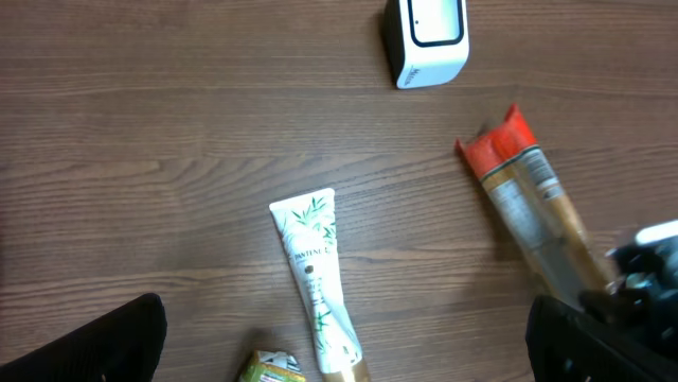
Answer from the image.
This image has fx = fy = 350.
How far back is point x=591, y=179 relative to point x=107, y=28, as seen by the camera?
97 mm

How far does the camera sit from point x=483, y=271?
438 mm

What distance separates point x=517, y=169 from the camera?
409 mm

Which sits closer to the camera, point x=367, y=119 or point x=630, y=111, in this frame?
point x=367, y=119

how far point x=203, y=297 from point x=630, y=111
674 mm

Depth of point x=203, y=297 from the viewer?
367 mm

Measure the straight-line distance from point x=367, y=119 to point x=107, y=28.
328 mm

